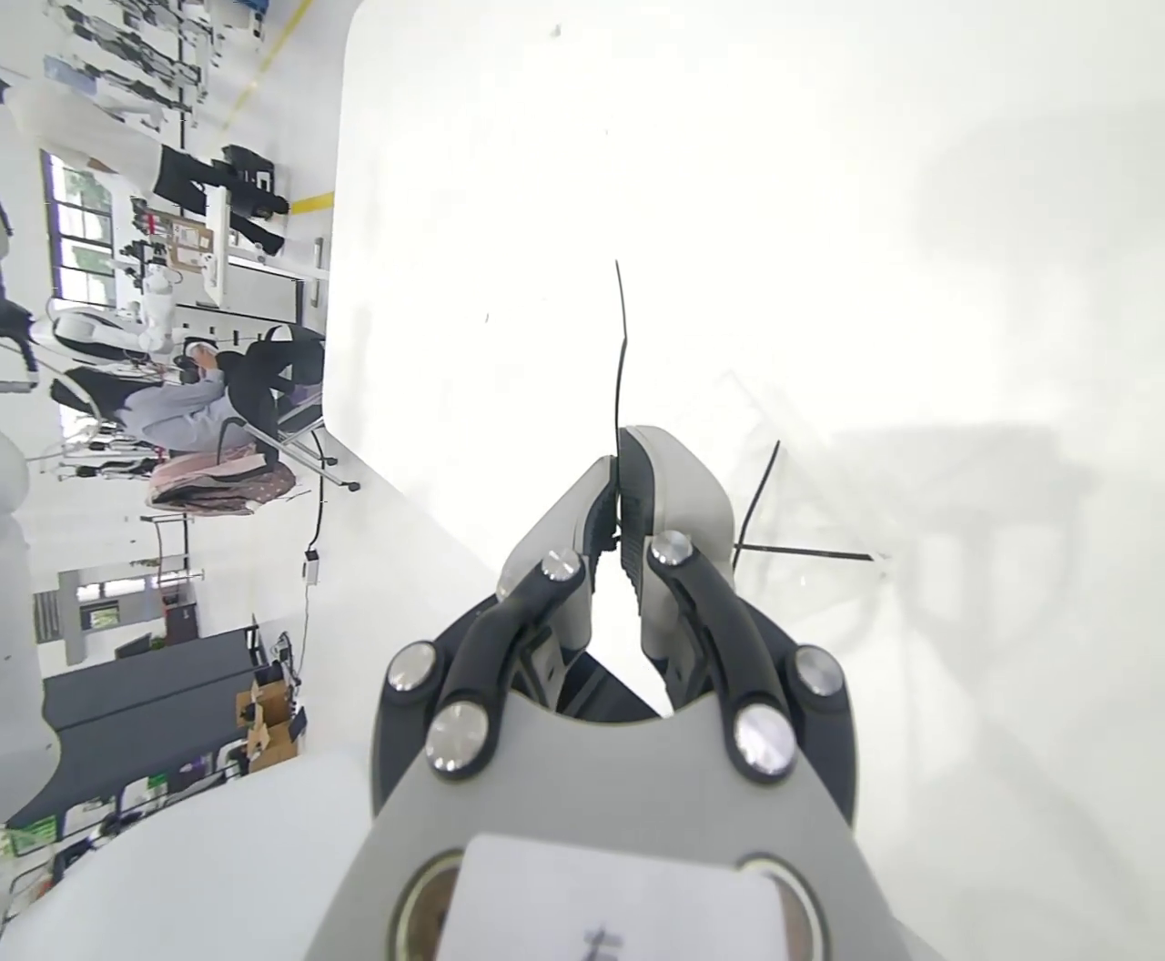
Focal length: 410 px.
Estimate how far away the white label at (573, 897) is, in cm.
4.5
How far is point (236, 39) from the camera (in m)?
3.623
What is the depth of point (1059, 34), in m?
0.128
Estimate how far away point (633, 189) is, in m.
0.245
